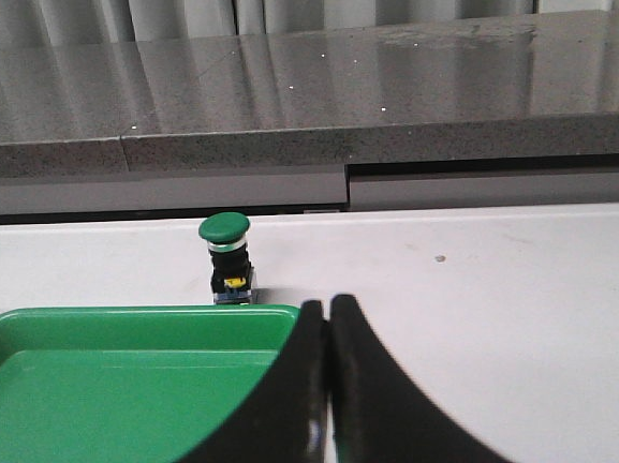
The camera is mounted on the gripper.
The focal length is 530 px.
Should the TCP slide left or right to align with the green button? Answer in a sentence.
To bring the tool in line with the green button, nudge it left.
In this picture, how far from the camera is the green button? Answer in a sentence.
The green button has a depth from the camera of 391 millimeters.
